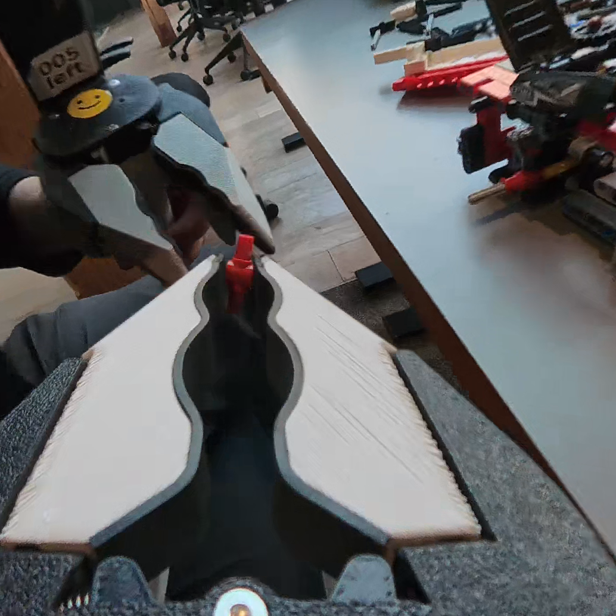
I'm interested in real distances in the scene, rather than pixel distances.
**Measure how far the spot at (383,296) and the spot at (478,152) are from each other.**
0.996 m

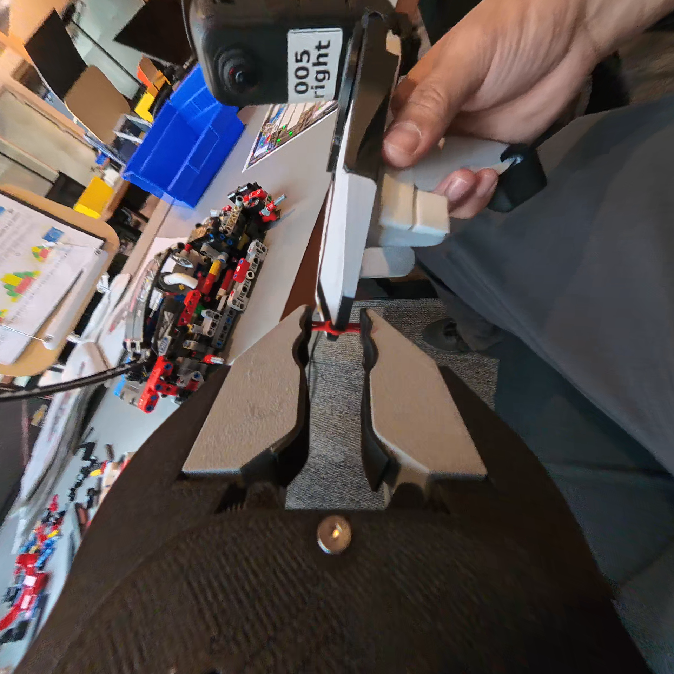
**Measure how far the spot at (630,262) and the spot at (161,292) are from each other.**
0.380 m

